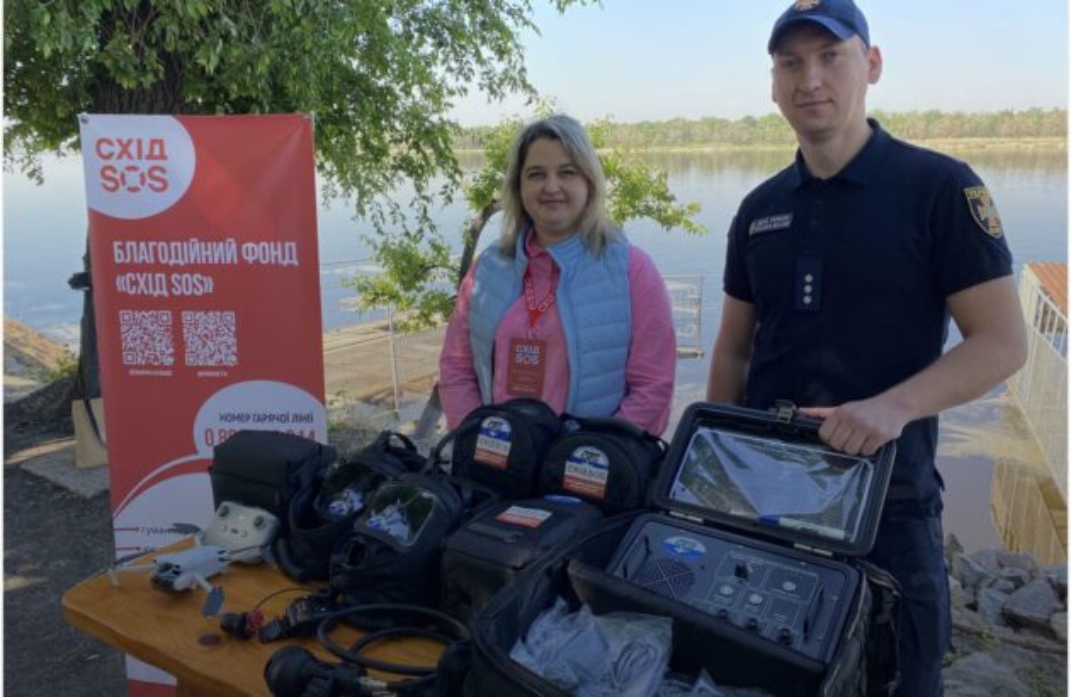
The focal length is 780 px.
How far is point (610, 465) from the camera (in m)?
1.589
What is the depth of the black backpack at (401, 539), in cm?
145.8
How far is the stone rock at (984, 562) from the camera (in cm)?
449.2
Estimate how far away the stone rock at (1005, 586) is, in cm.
409.4
